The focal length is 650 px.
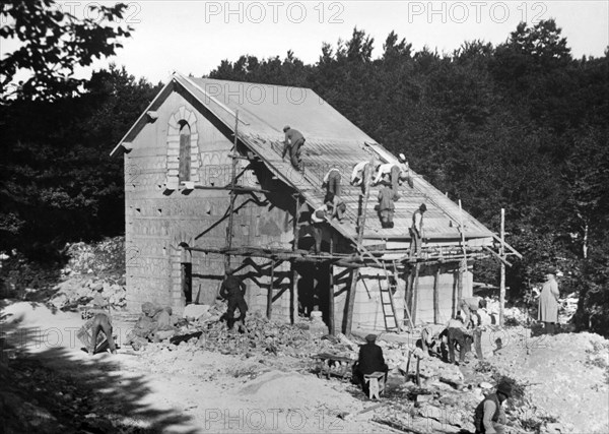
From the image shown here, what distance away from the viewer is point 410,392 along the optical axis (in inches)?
537

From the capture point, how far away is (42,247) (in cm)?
3328

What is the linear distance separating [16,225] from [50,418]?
23979mm

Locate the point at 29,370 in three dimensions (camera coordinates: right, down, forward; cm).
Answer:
(-639, 357, 1502)

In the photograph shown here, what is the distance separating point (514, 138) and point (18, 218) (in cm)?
2939

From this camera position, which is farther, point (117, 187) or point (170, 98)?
point (117, 187)

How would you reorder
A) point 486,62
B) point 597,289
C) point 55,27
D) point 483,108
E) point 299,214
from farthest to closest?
point 486,62 > point 483,108 > point 597,289 > point 299,214 > point 55,27

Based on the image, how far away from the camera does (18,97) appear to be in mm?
9641

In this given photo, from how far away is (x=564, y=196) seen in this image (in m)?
31.6

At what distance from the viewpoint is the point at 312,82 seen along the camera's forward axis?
6681 cm

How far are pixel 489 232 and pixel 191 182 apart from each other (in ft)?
36.8

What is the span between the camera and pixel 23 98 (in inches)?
379

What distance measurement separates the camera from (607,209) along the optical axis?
93.9 ft

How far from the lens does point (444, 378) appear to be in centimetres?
1471

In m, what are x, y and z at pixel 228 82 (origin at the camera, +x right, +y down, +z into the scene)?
(-3.11, -5.51, 26.53)

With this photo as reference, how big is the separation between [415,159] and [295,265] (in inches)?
1008

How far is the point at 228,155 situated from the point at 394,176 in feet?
18.5

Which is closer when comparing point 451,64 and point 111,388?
point 111,388

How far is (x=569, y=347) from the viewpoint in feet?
51.6

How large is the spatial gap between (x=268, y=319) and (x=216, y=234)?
413 cm

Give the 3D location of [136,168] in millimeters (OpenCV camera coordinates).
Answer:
(-6990, -2027, 26844)

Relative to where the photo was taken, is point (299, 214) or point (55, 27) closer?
point (55, 27)

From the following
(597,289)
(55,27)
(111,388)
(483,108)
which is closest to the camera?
(55,27)
